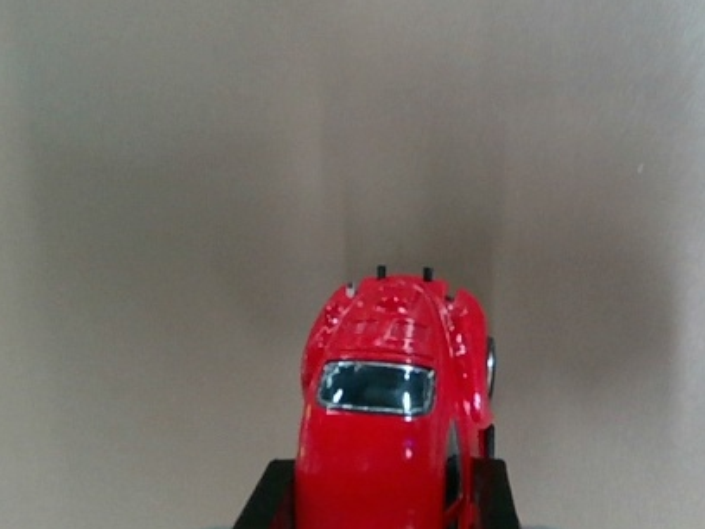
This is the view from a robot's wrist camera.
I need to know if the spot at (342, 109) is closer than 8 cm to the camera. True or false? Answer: False.
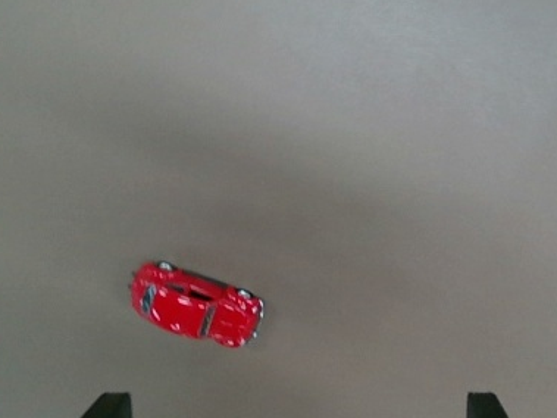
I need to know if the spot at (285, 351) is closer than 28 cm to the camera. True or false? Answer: False.
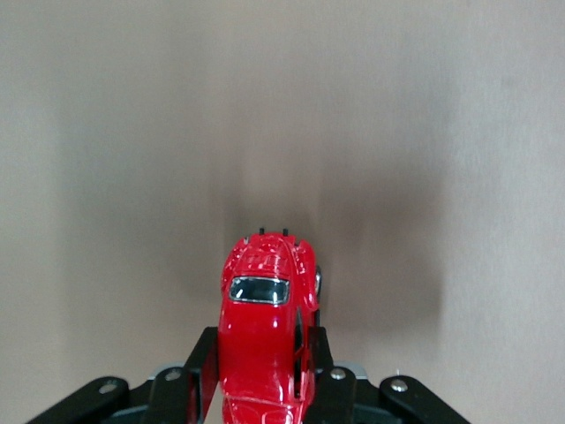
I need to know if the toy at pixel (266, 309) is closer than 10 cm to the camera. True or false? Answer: False.
